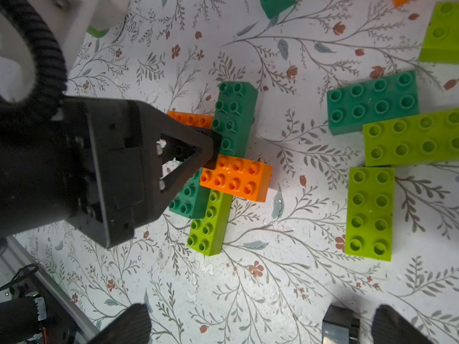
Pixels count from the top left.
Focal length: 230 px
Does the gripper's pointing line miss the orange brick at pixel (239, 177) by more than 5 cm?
no
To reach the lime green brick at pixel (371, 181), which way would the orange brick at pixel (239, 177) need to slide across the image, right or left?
right
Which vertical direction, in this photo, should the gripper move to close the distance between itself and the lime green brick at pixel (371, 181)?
up
